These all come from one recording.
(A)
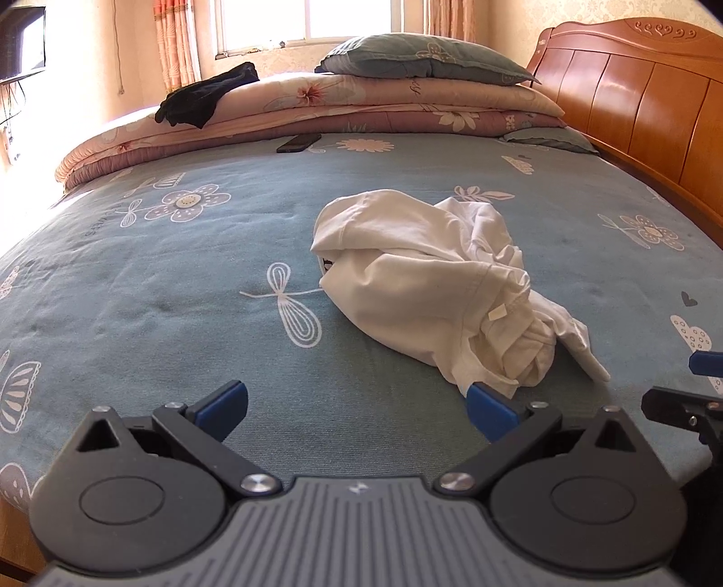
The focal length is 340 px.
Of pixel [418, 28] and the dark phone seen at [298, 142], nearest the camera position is the dark phone seen at [298, 142].
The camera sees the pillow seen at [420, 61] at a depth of 81.8 centimetres.
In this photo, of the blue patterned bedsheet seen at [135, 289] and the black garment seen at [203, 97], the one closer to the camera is the blue patterned bedsheet.
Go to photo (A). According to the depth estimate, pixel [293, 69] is 204.9 centimetres from the camera.
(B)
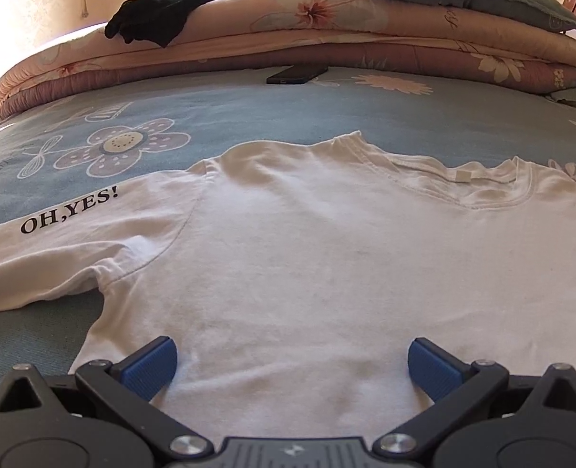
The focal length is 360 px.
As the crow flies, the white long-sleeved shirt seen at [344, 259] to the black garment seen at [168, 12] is 75.6 centimetres.
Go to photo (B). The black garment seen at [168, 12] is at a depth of 65.7 centimetres.
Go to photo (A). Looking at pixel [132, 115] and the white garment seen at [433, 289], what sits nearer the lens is the white garment seen at [433, 289].
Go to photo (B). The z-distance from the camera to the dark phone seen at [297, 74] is 65.3 centimetres.
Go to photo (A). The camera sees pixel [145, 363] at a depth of 27.7 centimetres.
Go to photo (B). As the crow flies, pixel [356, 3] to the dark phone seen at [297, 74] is 25.8 centimetres.
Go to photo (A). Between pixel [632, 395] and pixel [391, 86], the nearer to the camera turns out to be pixel [632, 395].
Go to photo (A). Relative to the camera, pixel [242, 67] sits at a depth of 95.3 centimetres.
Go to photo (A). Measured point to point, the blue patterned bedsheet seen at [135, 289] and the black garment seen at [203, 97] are 75.0 centimetres apart.
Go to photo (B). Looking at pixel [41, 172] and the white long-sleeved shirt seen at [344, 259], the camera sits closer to the white long-sleeved shirt seen at [344, 259].
